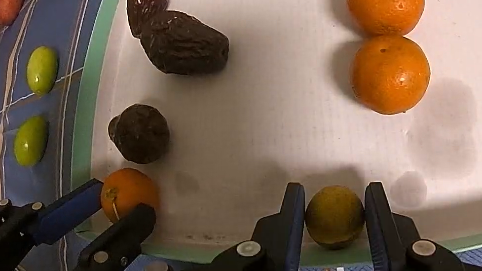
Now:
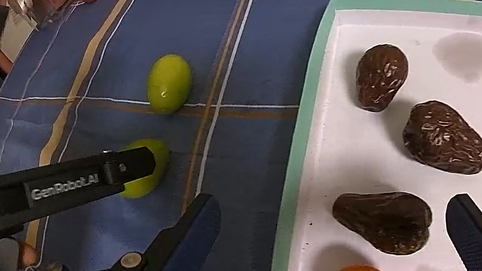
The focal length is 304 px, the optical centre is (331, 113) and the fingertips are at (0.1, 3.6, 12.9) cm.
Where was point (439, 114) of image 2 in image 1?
[161, 21]
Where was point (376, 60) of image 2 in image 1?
out of view
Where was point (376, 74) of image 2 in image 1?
[132, 6]
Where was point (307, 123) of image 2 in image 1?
[97, 66]
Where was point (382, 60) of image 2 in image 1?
out of view
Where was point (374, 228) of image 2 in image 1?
[118, 140]
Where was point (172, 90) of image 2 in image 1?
[40, 74]
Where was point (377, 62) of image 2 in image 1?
out of view
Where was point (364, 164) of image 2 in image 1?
[139, 86]
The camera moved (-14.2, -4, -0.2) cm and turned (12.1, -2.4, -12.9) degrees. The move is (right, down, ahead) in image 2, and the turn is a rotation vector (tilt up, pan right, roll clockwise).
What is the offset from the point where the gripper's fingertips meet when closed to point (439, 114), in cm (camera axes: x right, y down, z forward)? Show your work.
Match in image 1: (161, 21)
Lens distortion: too large to triangulate
Estimated depth ≈ 16.5 cm
Right of the camera ≈ 6.2 cm
Down from the camera ≈ 0.1 cm
From the fingertips = (right, down, depth) - fingertips = (6.2, 0.1, 16.5) - (0.1, 3.6, 12.9) = (6.1, -3.5, 3.6) cm
Between the fingers? no
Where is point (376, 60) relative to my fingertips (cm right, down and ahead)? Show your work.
Match in image 1: out of view, so can't triangulate
Estimated depth ≈ 19.1 cm
Right of the camera = (x - centre x) · depth / focal length = (376 - 331) · 19.1 / 304 = 2.8 cm
Down from the camera = (y - centre y) · depth / focal length = (60 - 113) · 19.1 / 304 = -3.3 cm
From the fingertips = (right, down, depth) - fingertips = (2.8, -3.3, 19.1) - (0.1, 3.6, 12.9) = (2.7, -6.9, 6.2) cm
Between the fingers? no
